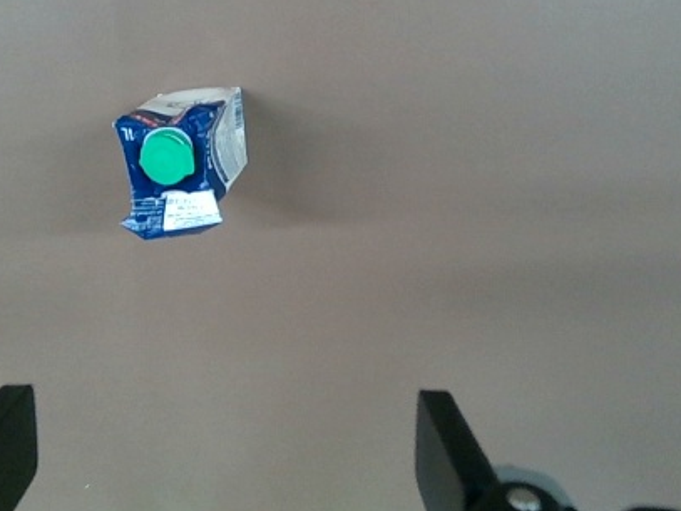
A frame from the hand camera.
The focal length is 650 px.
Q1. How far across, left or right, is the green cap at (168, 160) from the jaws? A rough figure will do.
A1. It's 5 cm to the left.

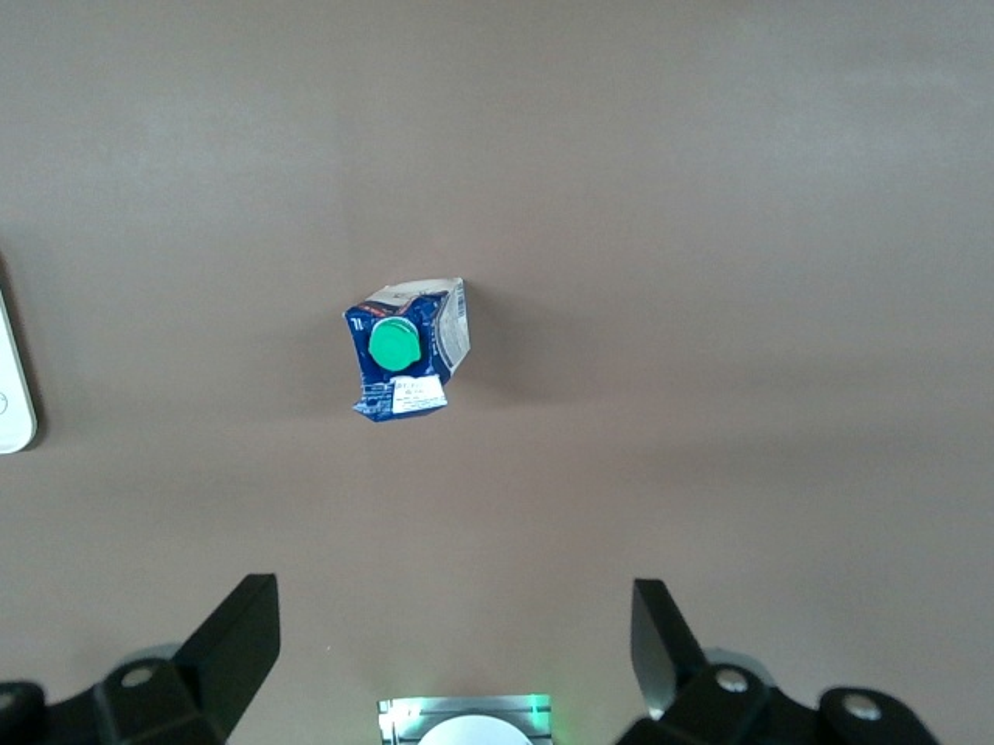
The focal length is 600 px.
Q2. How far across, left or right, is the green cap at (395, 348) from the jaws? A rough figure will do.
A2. It's 6 cm to the left.

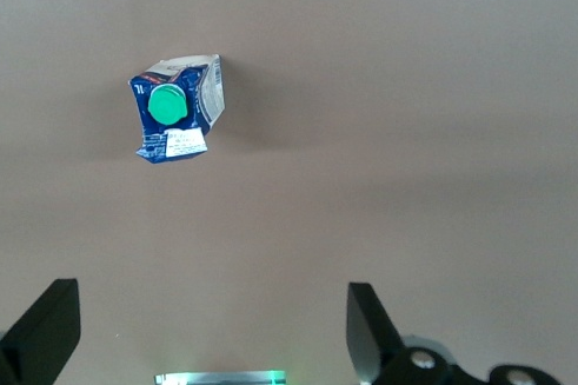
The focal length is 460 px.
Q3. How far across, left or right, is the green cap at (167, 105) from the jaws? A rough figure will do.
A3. It's 6 cm to the left.

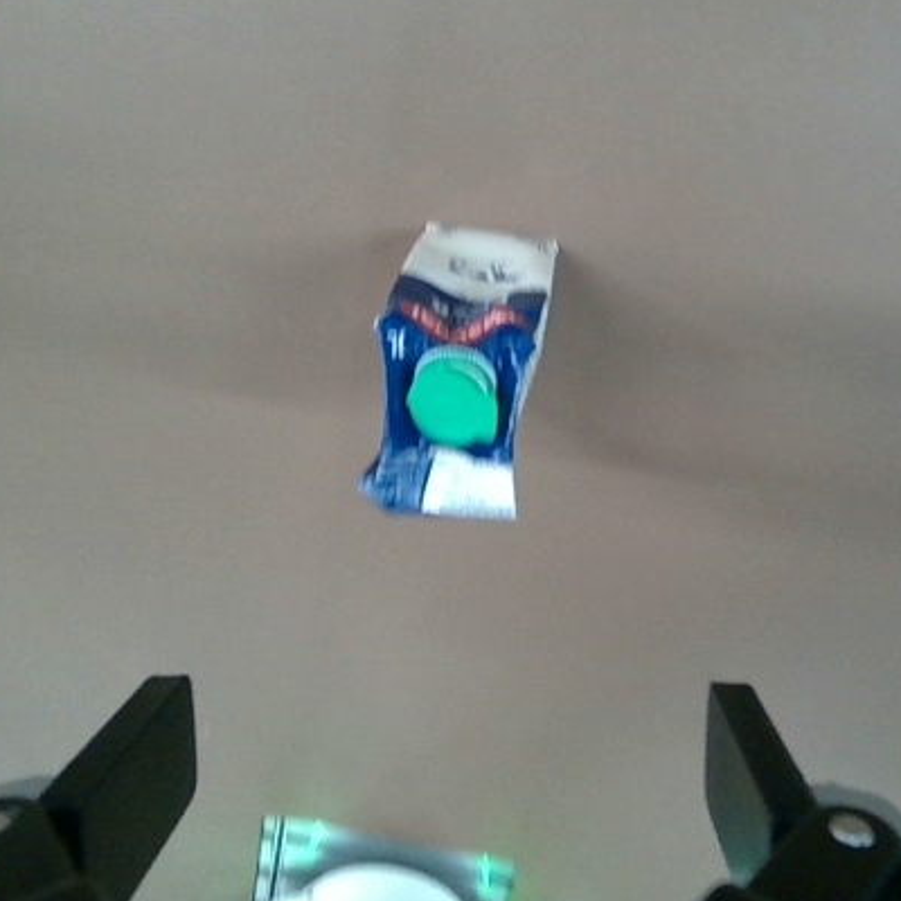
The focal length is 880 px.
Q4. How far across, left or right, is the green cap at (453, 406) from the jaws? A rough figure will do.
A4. It's 1 cm to the left.

